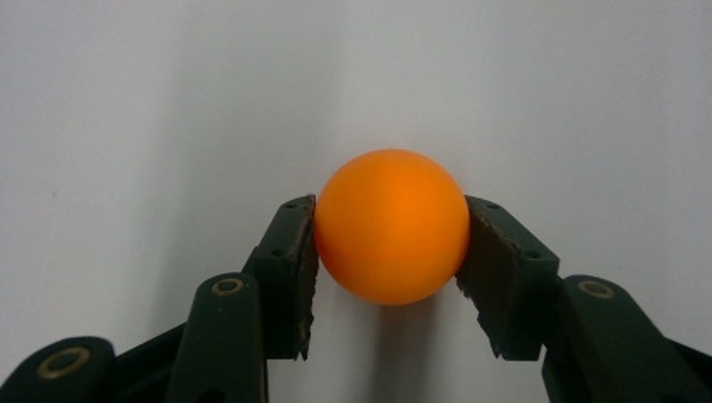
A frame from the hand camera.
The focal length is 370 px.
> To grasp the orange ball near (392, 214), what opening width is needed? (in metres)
~0.034 metres
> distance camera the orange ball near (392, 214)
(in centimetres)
~7.3 centimetres
